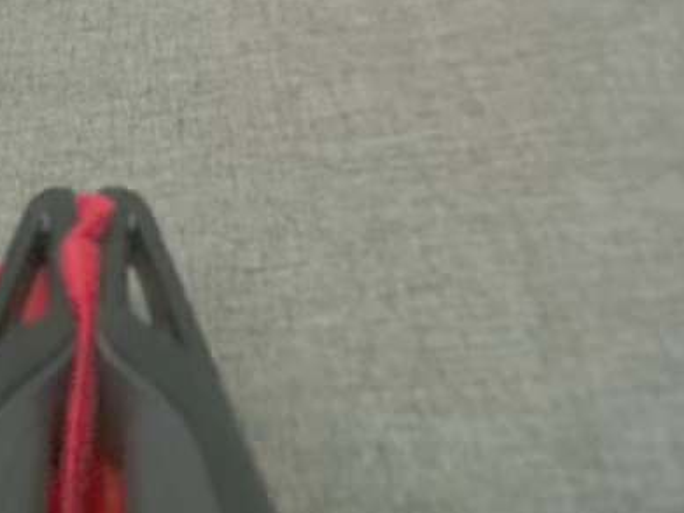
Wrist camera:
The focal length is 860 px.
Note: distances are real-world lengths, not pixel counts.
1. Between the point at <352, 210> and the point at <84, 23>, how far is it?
Best guess: 6.5 cm.
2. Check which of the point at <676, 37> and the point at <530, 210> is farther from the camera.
Farther: the point at <676, 37>
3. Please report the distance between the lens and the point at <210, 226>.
Estimated at 12.8 cm.
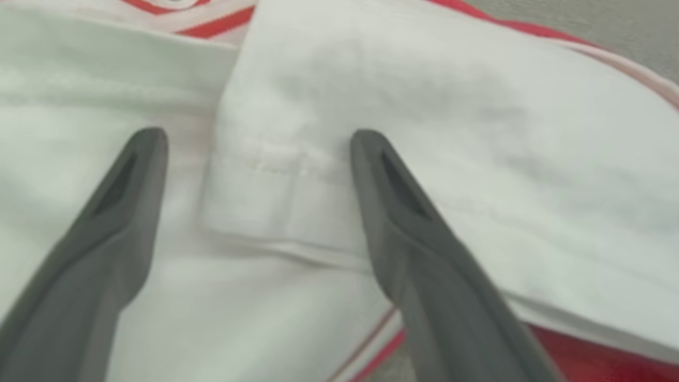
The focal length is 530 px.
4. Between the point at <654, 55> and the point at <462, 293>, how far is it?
Best guess: 26.6 cm.
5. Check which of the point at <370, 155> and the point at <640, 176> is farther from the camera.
Farther: the point at <640, 176>
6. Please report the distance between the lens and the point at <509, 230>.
Estimated at 11.0 cm.
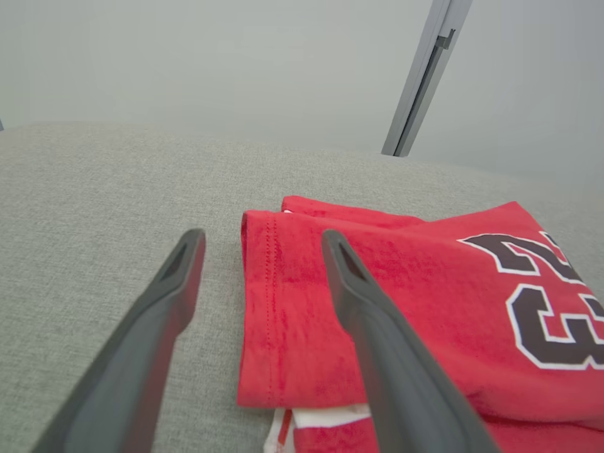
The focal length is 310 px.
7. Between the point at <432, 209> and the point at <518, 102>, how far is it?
Best guess: 53.4 cm.
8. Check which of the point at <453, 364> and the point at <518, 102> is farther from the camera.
Farther: the point at <518, 102>
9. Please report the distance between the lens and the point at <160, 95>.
Estimated at 65.0 cm.
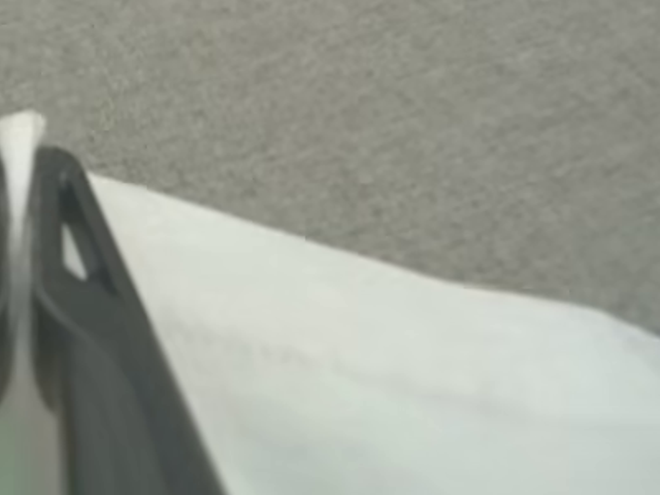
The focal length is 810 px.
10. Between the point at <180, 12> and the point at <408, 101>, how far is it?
Best guess: 5.4 cm.
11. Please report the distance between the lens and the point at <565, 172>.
Estimated at 18.3 cm.
